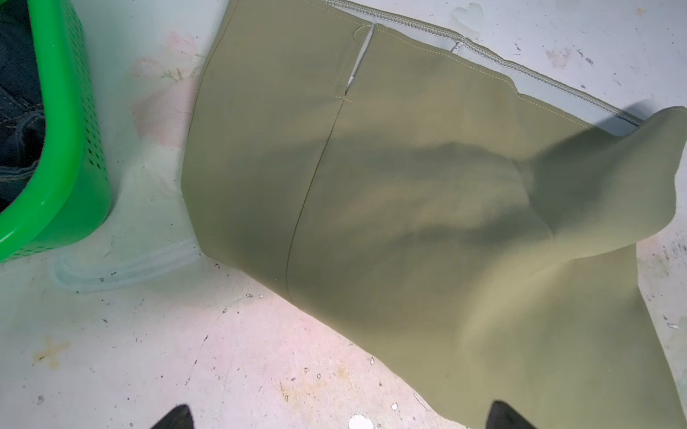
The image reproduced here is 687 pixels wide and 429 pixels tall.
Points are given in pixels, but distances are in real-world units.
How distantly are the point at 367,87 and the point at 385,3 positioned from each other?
0.302ft

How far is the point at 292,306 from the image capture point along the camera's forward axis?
234 mm

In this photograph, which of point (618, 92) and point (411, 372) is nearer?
point (411, 372)

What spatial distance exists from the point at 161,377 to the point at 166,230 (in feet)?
0.334

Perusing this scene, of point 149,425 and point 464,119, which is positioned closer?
point 149,425

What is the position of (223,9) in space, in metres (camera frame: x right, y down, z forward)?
(-0.110, -0.174, 0.283)

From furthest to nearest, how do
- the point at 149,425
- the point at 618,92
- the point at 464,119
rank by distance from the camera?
the point at 618,92, the point at 464,119, the point at 149,425

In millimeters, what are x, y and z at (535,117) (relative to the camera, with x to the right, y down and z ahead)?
(187, -87, 298)

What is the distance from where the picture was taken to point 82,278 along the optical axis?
0.721ft

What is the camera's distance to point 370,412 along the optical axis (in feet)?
0.730

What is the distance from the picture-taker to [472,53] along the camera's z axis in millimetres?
307

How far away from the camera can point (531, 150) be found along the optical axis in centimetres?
28.8

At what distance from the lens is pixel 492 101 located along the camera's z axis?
29.6 centimetres

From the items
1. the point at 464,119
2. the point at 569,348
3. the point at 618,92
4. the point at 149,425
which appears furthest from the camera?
the point at 618,92

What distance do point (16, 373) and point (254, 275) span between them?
17.2 cm

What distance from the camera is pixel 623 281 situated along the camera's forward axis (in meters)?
0.254

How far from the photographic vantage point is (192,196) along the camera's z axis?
24.1cm

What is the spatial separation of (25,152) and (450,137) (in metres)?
0.308

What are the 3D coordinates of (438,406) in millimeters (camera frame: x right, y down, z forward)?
(69, 131, 211)

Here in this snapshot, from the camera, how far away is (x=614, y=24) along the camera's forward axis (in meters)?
0.339

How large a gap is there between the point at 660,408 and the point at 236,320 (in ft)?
1.099

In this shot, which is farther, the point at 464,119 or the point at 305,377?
the point at 464,119

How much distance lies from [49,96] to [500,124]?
33.0cm
